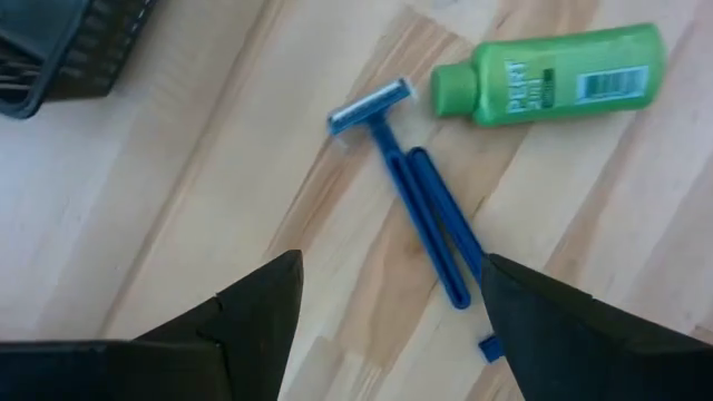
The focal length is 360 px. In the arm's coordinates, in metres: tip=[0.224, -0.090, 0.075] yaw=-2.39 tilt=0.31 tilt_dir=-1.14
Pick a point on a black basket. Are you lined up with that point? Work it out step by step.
Black basket: pixel (68, 38)
Spot straight below the gripper: (365, 233)
Offset right in the image ≈ -0.107 m
Offset up in the image ≈ 0.076 m
Image right, in the arm's axes = (cos(yaw), sin(yaw)) = (cos(-2.39), sin(-2.39)) = (-0.731, -0.683)
Image up, in the arm's axes = (-sin(yaw), cos(yaw)) = (0.683, -0.731)
Move = offset right × image right + offset up × image up = -0.107 × (-0.731, -0.683) + 0.076 × (0.683, -0.731) = (0.130, 0.018) m
Target = tip + move = (0.224, -0.090) + (0.130, 0.018) = (0.354, -0.072) m
Distance to move = √(0.130² + 0.018²) = 0.131 m
Lined up (within 0.02 m)? 0.131 ≥ 0.02, so no
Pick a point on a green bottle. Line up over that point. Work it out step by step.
Green bottle: pixel (591, 72)
Spot straight below the gripper: (365, 233)
Offset right in the image ≈ 0.093 m
Offset up in the image ≈ 0.072 m
Image right, in the arm's axes = (cos(yaw), sin(yaw)) = (cos(-2.39), sin(-2.39)) = (-0.731, -0.683)
Image up, in the arm's axes = (-sin(yaw), cos(yaw)) = (0.683, -0.731)
Move = offset right × image right + offset up × image up = 0.093 × (-0.731, -0.683) + 0.072 × (0.683, -0.731) = (-0.019, -0.116) m
Target = tip + move = (0.224, -0.090) + (-0.019, -0.116) = (0.205, -0.206) m
Distance to move = √((-0.019)² + (-0.116)²) = 0.118 m
Lined up before the move (within 0.02 m)? 0.118 ≥ 0.02, so no
